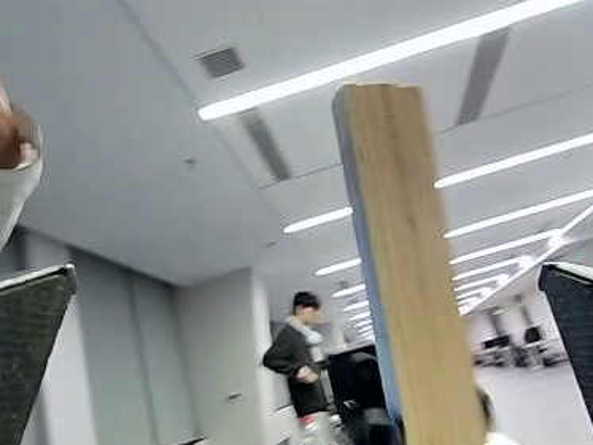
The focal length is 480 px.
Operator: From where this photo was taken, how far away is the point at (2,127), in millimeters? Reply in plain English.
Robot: Approximately 446 mm.
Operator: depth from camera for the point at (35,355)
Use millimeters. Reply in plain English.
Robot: That's 81 mm.
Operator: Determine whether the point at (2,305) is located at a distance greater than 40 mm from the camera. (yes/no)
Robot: yes
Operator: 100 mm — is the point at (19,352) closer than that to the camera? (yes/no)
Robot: yes
